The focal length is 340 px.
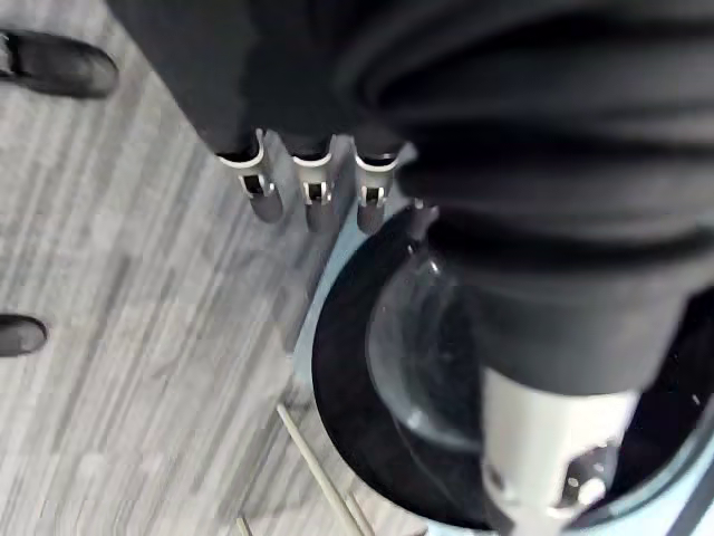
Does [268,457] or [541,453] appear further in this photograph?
[268,457]

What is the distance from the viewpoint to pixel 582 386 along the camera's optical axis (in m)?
0.077

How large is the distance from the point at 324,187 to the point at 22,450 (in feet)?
2.653

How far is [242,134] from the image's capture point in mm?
92

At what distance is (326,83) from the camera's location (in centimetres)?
6.6

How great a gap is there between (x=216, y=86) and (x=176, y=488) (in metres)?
1.004

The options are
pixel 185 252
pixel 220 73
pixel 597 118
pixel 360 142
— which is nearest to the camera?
pixel 597 118

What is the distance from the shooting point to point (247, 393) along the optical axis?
32.04 inches

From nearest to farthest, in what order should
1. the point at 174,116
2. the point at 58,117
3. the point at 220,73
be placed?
the point at 220,73
the point at 58,117
the point at 174,116

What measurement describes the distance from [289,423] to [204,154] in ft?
2.279

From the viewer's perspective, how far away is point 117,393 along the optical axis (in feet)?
2.094

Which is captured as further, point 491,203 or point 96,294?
point 96,294

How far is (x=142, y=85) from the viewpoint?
0.486m

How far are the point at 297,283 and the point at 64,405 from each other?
0.469 meters

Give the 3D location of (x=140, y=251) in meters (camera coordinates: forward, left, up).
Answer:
(0.566, 0.381, 0.045)

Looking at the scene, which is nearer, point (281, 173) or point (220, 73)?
point (220, 73)

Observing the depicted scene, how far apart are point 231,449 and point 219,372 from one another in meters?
0.249

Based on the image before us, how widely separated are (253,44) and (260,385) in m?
0.859

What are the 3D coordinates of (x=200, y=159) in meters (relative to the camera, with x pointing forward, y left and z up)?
(0.562, 0.278, 0.199)

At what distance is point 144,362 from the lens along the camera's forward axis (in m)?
0.644

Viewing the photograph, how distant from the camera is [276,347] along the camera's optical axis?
0.808 meters

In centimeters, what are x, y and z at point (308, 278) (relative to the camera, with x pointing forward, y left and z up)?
(78.1, 13.5, -0.1)

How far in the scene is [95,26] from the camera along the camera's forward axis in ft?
1.426
